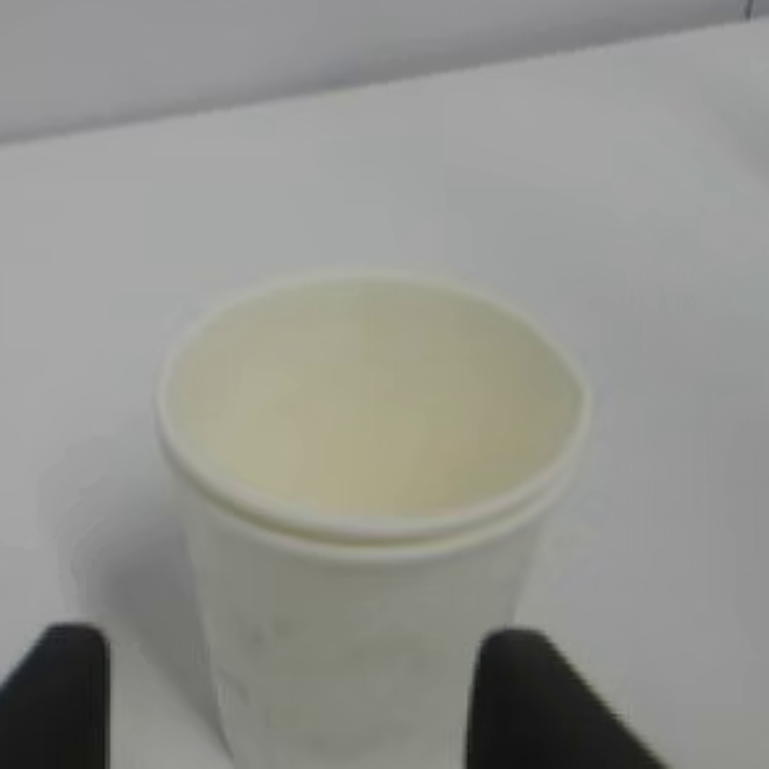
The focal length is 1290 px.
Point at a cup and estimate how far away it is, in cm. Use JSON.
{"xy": [342, 547], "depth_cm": 19.0}
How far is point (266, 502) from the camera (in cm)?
19.0
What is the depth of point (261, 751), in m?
0.239
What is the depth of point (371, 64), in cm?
53.0
